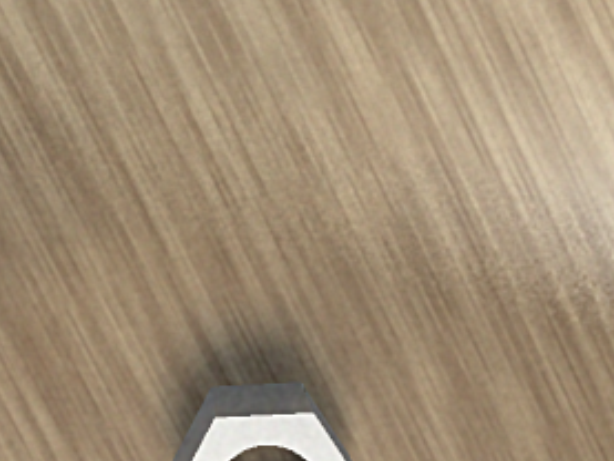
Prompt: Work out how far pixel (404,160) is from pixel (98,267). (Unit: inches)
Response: 3 inches

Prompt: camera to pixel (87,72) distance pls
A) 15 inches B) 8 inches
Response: B) 8 inches

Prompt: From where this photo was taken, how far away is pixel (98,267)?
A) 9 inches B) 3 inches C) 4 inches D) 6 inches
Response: A) 9 inches

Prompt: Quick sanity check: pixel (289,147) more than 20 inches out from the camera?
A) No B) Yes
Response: A) No

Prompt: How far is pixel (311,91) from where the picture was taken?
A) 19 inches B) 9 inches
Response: B) 9 inches

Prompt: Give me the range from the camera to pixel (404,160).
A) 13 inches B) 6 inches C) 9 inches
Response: C) 9 inches

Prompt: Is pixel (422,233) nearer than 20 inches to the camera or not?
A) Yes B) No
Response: A) Yes

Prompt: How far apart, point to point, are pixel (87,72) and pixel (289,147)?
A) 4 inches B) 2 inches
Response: B) 2 inches

